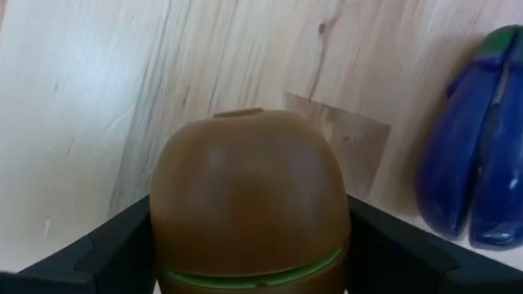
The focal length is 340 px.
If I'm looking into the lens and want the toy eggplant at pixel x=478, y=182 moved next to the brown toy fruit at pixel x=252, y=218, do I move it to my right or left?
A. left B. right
B.
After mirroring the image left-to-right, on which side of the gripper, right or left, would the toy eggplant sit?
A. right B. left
B.
